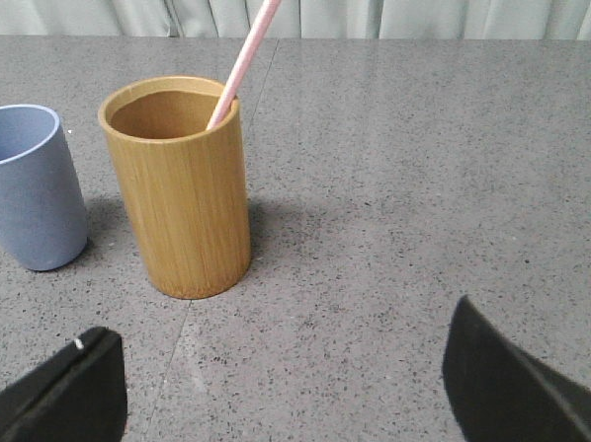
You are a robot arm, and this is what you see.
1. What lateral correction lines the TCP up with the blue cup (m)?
0.163 m to the left.
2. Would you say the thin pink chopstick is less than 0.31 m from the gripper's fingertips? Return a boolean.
True
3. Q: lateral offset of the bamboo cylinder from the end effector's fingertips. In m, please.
0.055 m to the left.
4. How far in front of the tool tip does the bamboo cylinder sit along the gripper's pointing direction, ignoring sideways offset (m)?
~0.170 m.
